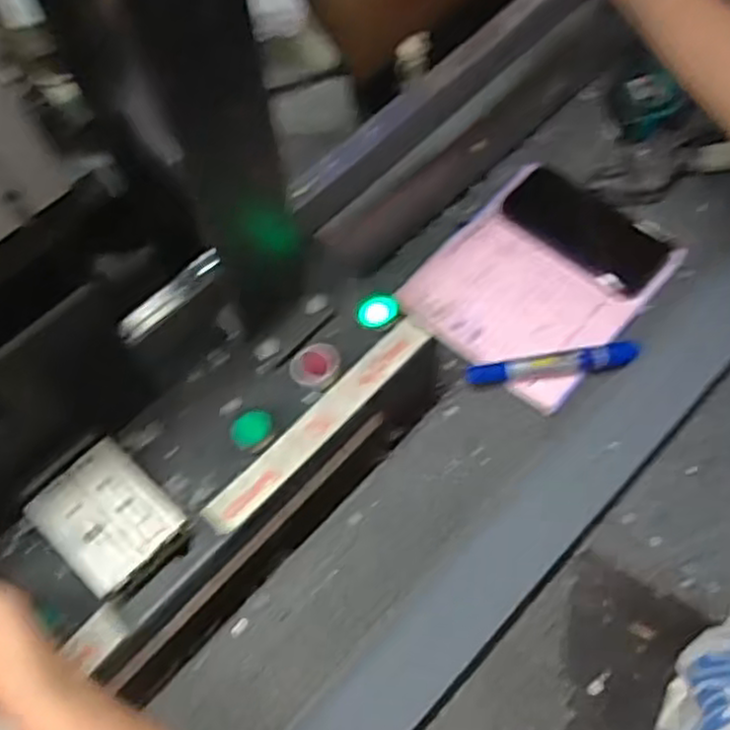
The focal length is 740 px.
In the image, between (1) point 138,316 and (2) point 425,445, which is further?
(2) point 425,445

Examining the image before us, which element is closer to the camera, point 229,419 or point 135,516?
point 135,516

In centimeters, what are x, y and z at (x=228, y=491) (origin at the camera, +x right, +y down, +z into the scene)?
(-8.6, 8.0, 46.8)

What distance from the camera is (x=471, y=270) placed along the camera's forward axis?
2.080 feet

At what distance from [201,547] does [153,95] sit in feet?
0.88

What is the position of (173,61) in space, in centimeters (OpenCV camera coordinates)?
(-8.5, -13.5, 32.9)

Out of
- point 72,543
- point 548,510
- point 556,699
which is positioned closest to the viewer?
point 72,543

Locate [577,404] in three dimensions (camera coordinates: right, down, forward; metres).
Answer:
(0.165, 0.031, 0.575)

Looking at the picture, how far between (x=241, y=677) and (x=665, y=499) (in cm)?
32.2

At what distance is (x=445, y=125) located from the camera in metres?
0.61

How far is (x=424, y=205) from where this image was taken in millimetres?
644

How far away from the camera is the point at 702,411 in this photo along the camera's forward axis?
0.56 meters

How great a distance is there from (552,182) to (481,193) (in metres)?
0.06

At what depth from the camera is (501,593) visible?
0.52 metres

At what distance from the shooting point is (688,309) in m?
0.60

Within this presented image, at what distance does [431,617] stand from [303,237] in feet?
0.94

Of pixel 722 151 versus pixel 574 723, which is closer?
pixel 574 723

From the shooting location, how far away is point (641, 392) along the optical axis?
571mm

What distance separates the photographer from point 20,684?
355 millimetres

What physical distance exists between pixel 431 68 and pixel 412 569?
37.8cm

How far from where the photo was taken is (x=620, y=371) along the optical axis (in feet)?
1.89

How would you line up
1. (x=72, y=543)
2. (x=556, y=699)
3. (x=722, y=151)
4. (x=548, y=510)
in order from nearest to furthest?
1. (x=72, y=543)
2. (x=556, y=699)
3. (x=548, y=510)
4. (x=722, y=151)

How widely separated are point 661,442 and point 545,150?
296 millimetres
